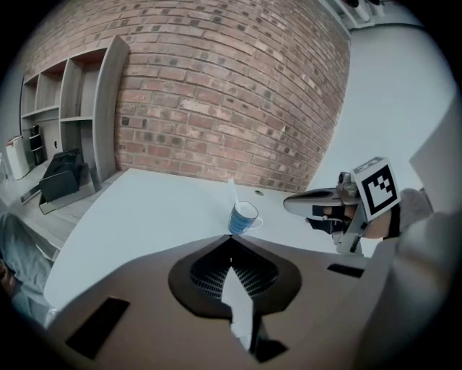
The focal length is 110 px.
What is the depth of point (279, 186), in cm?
75.9
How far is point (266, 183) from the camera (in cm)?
70.9
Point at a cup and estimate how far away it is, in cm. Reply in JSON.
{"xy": [242, 219], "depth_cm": 28.0}
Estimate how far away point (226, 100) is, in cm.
40.7
